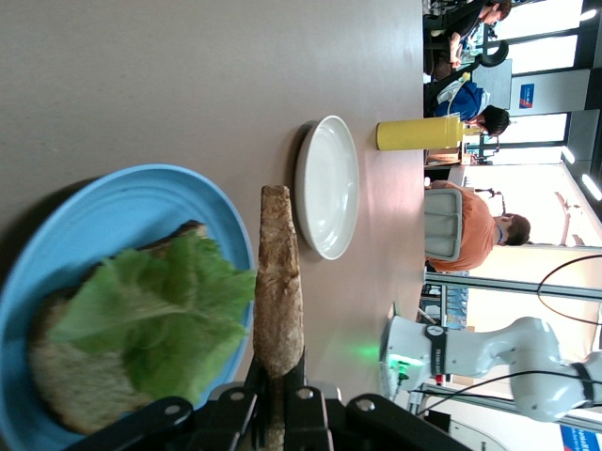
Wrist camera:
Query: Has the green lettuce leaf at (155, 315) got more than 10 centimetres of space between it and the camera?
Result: Yes
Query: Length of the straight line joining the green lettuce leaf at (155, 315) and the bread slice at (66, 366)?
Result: It comes to 5 centimetres.
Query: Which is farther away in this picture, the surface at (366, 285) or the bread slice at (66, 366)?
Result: The surface at (366, 285).
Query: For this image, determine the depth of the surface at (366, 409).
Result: Around 11 centimetres.
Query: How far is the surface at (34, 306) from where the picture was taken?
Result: It's 19 centimetres away.
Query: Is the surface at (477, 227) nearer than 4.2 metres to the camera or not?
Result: Yes
